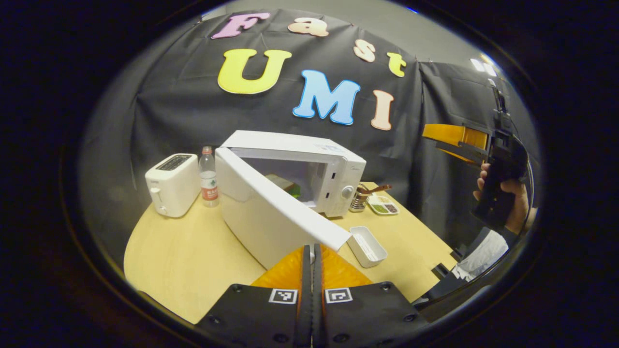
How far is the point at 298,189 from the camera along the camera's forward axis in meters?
0.61

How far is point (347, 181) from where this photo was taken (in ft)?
1.61

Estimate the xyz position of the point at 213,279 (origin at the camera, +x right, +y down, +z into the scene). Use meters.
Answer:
(-0.225, 0.270, 0.232)

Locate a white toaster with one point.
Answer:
(171,183)

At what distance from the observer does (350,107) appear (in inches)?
30.76

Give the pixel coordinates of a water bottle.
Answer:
(209, 176)

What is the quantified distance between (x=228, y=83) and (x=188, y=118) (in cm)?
25.8

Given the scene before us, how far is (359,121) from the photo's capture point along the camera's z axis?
2.713 feet

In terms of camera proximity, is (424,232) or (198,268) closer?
(198,268)

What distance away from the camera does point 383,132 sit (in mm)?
896

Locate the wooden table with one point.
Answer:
[184,256]

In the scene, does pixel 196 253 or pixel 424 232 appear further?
pixel 424 232

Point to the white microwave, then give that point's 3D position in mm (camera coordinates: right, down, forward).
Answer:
[309,150], at (-1, -90, 441)

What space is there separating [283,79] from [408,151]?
3.234 feet

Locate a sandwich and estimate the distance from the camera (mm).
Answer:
(285, 183), 590 mm

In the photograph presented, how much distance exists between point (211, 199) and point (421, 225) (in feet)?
3.11

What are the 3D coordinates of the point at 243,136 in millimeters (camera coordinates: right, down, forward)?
(-224, -159, 475)

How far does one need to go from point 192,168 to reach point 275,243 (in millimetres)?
474

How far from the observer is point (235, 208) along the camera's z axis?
0.925 ft

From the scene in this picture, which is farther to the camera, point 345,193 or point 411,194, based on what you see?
point 411,194

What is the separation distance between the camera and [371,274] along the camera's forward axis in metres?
0.33

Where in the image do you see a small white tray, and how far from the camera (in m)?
(367,246), 0.431 m

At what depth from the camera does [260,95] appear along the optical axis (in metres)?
0.61
